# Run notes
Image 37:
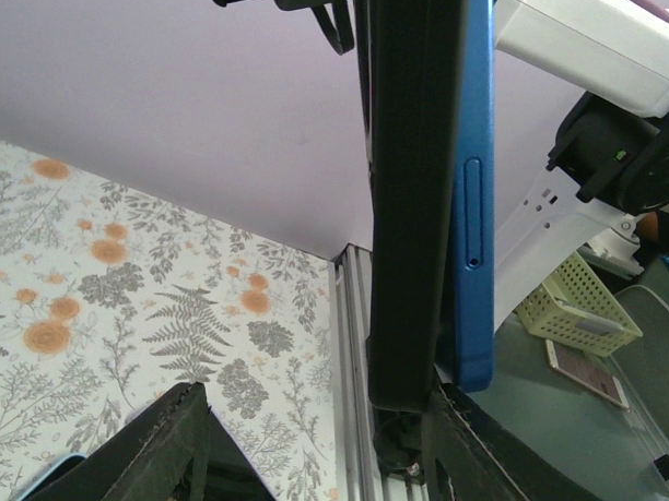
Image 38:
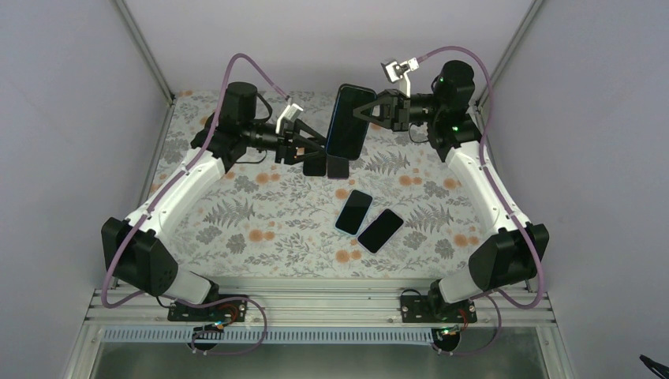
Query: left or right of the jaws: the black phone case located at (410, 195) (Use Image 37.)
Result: right
